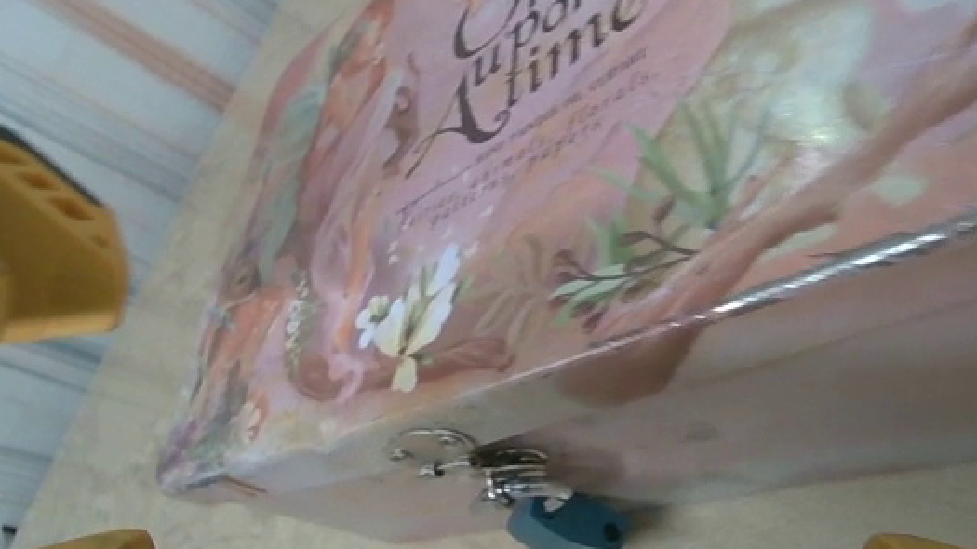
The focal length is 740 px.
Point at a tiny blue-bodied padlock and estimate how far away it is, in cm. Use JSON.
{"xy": [581, 525], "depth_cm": 18.0}
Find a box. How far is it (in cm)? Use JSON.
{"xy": [683, 185], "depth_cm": 11.0}
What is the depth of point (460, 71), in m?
0.183
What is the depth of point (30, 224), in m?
0.171
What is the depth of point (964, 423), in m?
0.127
